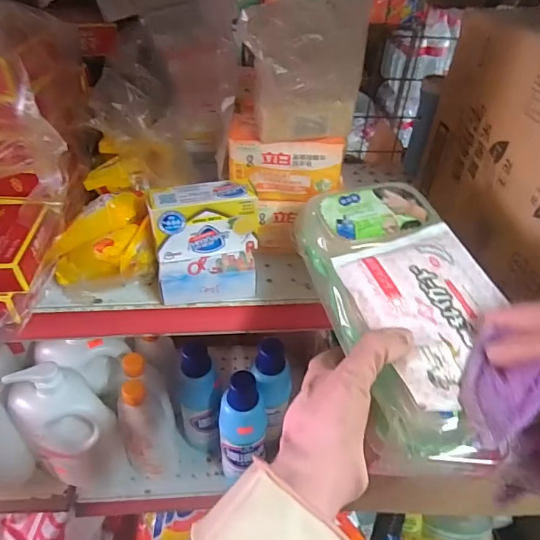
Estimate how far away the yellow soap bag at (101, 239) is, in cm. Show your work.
Opposite edges: (48, 254), (154, 253)
True size ≈ 10.1 cm
Size in pixels = √((154 - 48)² + (254 - 253)²) = 106 px
Focal length ≈ 440 px
Depth = focal length × true size / size in pixels = 440 × 10.1 / 106 = 41.9 cm
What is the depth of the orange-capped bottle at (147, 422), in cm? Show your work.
Opposite edges: (139, 378), (155, 477)
True size ≈ 15.3 cm
Size in pixels = √((155 - 139)² + (477 - 378)²) = 100 px
Depth = focal length × true size / size in pixels = 440 × 15.3 / 100 = 67.3 cm
